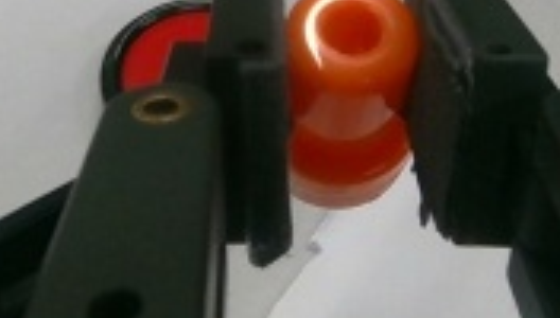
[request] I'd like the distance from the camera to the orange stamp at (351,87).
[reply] approximately 97 mm
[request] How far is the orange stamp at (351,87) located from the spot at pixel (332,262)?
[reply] approximately 121 mm
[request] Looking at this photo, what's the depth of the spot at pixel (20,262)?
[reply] approximately 74 mm
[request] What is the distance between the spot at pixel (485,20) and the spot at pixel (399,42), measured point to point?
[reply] approximately 15 mm
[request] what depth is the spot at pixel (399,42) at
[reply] approximately 98 mm
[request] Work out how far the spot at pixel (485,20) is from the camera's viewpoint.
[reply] approximately 86 mm
